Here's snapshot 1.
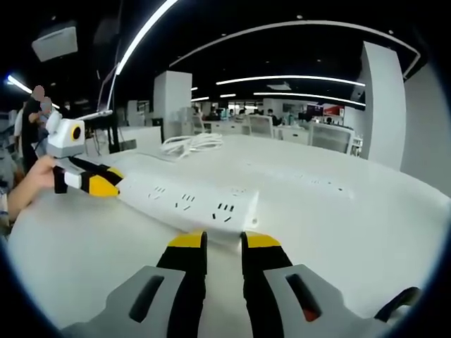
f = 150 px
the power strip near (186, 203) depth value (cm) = 17.3
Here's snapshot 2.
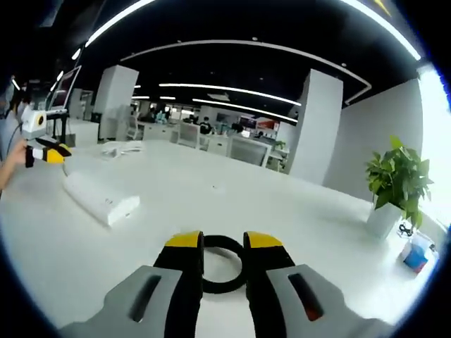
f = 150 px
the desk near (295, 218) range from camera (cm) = 38.4
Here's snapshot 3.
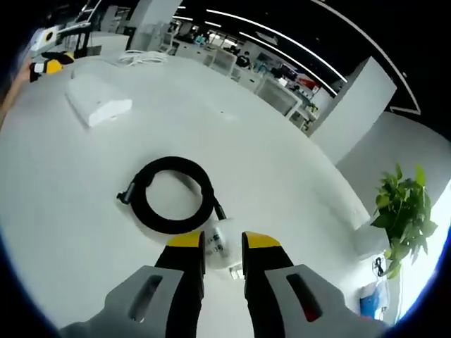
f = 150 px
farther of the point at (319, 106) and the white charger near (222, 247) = point at (319, 106)
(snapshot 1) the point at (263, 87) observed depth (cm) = 457.9
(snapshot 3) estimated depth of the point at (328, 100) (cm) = 366.1
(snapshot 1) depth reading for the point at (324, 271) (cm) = 9.4
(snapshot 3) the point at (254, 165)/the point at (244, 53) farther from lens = point at (244, 53)
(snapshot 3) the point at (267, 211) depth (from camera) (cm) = 24.2
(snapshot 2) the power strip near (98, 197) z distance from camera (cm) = 20.2
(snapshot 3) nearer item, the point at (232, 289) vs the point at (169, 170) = point at (232, 289)
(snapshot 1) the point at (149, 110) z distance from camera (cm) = 471.7
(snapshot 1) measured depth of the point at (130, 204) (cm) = 19.0
